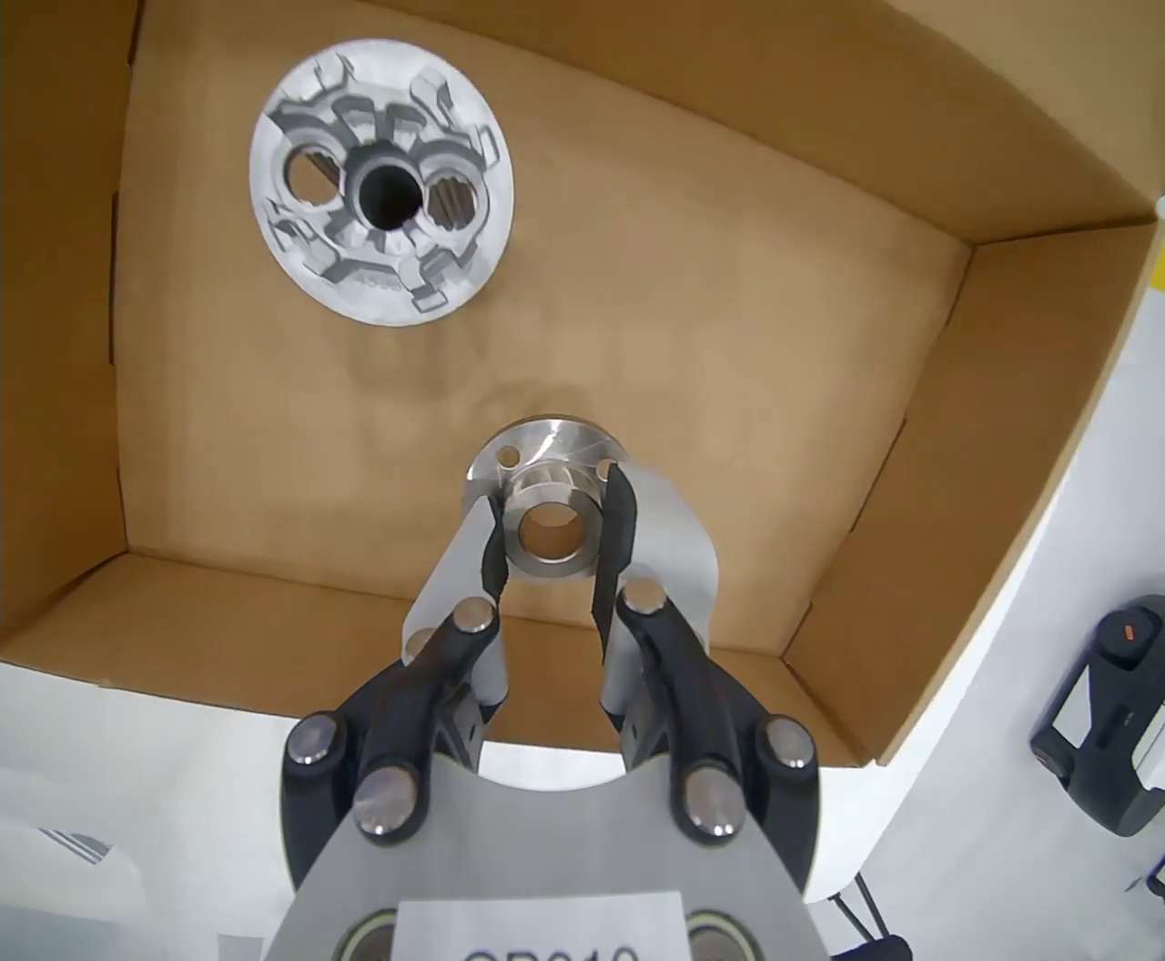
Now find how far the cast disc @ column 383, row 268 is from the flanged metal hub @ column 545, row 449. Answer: about 6 cm
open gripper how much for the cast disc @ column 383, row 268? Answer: about 6 cm
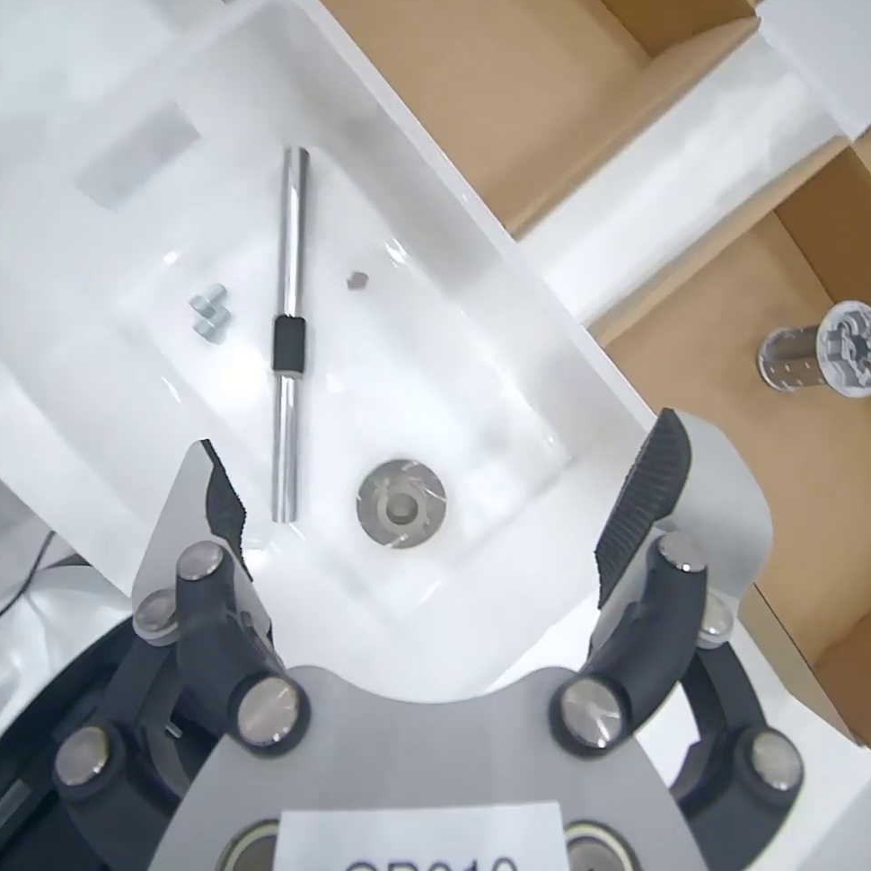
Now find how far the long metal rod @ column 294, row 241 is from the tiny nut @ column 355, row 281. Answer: about 4 cm
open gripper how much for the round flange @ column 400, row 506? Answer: about 6 cm
